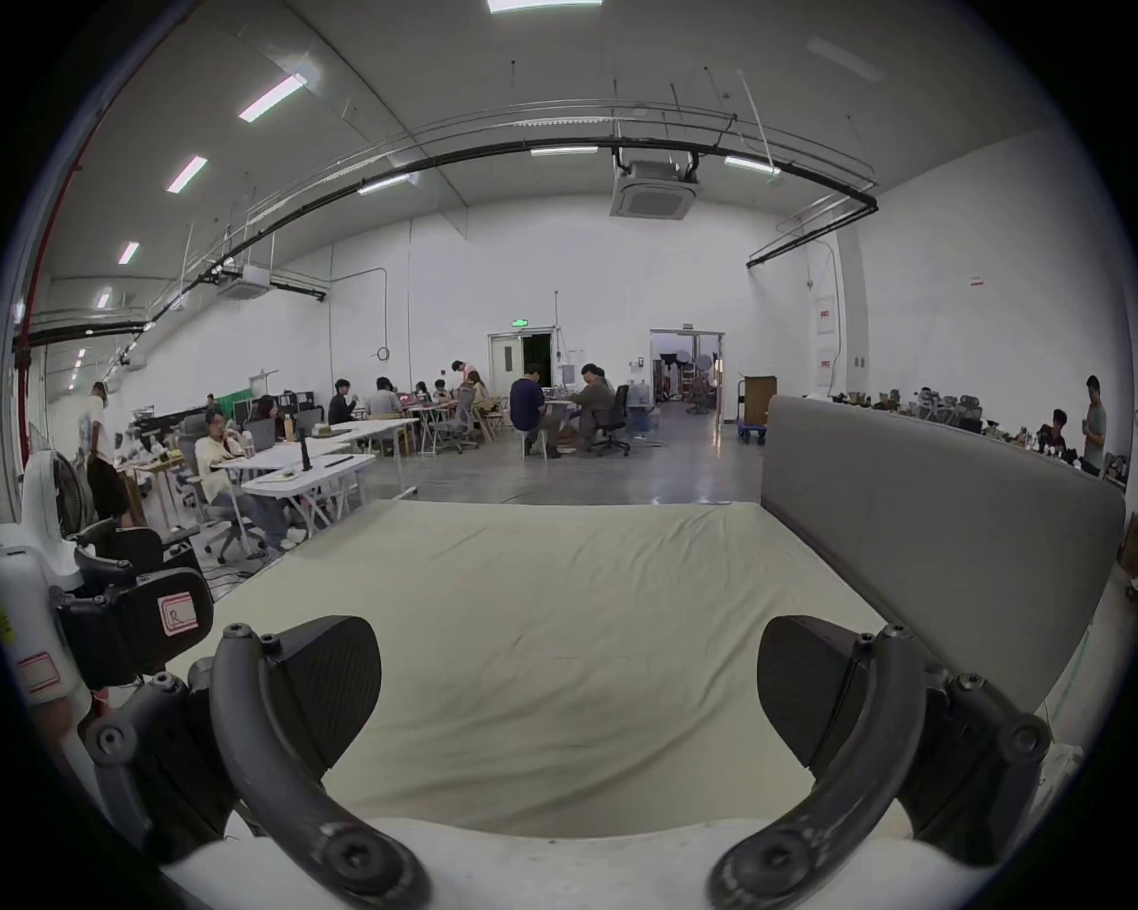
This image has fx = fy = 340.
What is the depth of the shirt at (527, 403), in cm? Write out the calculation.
Real span ≈ 66.6 cm
Endpoints: (527, 378), (527, 431)
Span in pixels = 431 - 378 = 53 px
Depth = focal length × real span / span in pixels = 340 × 66.6 / 53 = 427.2 cm
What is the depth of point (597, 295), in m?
6.561
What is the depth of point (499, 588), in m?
0.915
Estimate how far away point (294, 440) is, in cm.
209.0
